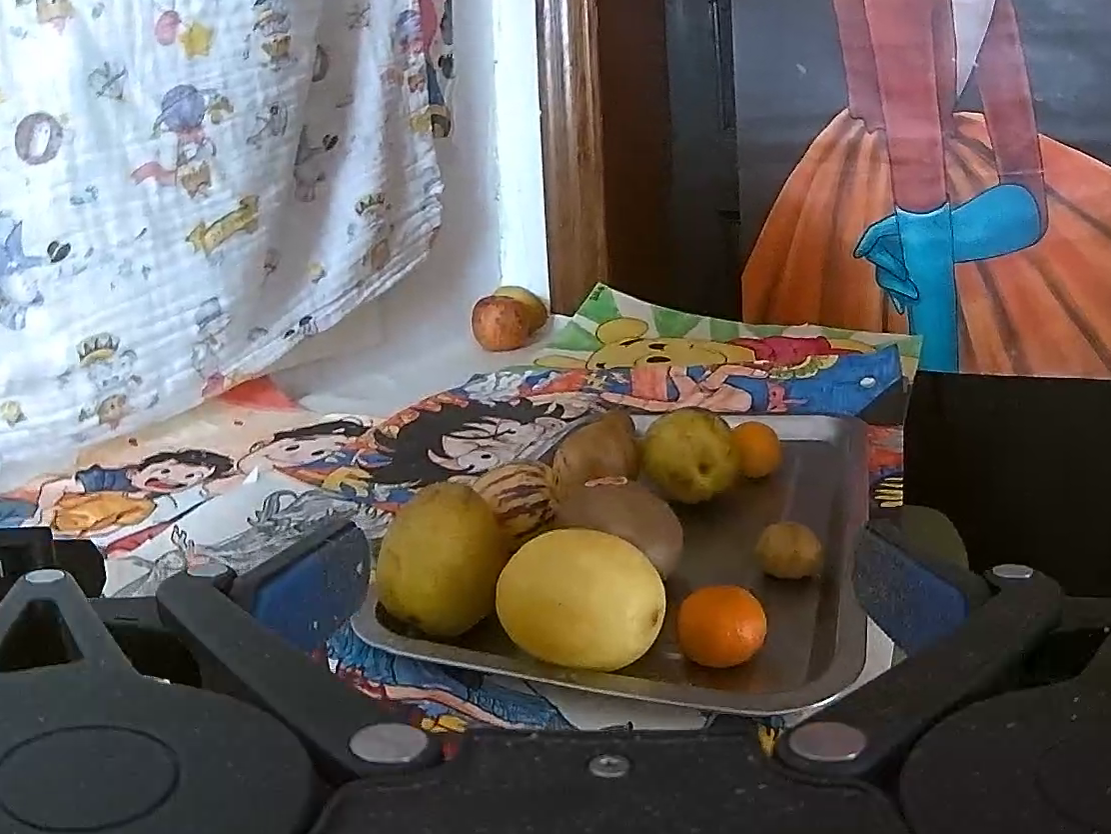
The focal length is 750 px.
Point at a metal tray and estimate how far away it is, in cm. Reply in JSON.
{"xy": [814, 454], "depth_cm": 44.9}
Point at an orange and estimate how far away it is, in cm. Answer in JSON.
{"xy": [720, 626], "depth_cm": 25.1}
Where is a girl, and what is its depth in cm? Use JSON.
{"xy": [976, 233], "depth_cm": 87.2}
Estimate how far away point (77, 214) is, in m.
0.396
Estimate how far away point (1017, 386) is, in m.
0.888
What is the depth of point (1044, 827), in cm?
4.1
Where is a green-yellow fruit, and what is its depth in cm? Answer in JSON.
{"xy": [581, 599], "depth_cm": 24.4}
